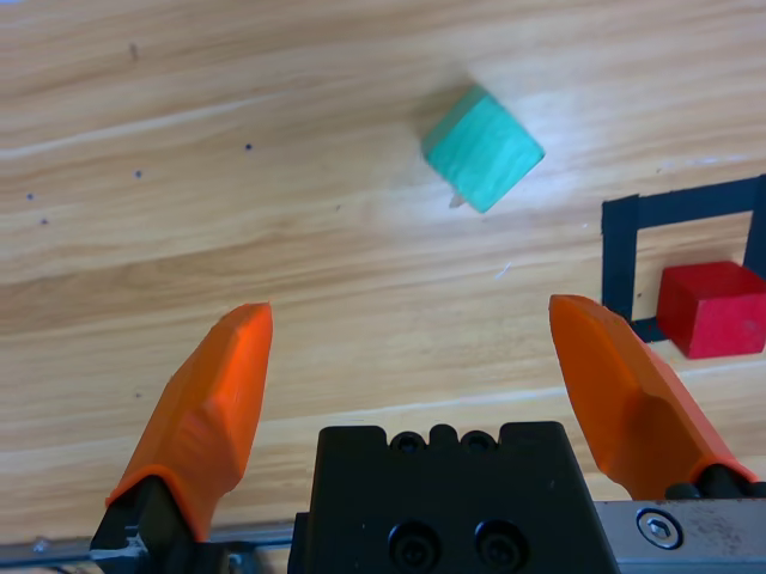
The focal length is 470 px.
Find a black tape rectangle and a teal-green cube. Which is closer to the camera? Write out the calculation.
Black tape rectangle: pixel (621, 245), depth ≈ 27.5 cm
Teal-green cube: pixel (481, 148), depth ≈ 21.2 cm
Compare the depths: 21.2 < 27.5
Closer to the camera: teal-green cube
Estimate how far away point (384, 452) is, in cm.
7.5
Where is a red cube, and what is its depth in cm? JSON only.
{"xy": [713, 311], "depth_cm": 24.8}
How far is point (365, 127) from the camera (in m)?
0.249
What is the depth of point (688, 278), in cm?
26.7
